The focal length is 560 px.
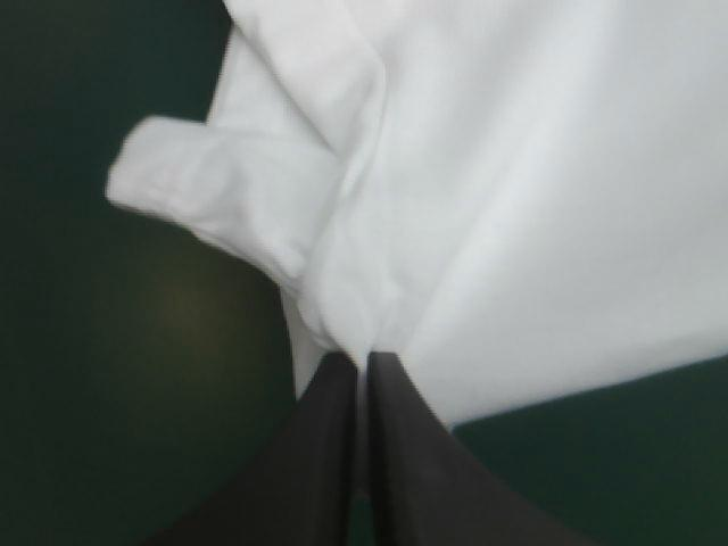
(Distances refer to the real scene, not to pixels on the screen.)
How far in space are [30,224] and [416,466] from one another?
8.93 inches

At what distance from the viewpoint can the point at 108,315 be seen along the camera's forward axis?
245mm

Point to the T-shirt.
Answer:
[523,205]

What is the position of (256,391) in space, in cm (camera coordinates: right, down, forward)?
(-4.5, 6.4, 24.5)

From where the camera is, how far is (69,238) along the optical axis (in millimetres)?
241

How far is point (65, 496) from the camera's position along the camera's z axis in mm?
257

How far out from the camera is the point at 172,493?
9.98 inches

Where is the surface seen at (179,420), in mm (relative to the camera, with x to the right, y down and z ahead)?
(-79, 77, 249)

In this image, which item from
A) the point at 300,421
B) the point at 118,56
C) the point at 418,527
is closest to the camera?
the point at 418,527

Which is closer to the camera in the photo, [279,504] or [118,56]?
[279,504]

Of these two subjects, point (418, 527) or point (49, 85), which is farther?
point (49, 85)

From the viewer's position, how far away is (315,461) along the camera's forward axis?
0.077 m

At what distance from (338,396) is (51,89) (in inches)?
8.08

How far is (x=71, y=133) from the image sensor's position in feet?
0.773

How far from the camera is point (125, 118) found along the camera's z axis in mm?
233

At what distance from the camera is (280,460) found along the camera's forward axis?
0.255 ft

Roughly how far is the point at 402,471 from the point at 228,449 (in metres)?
0.196

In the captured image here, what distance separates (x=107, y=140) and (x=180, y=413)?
12.1cm
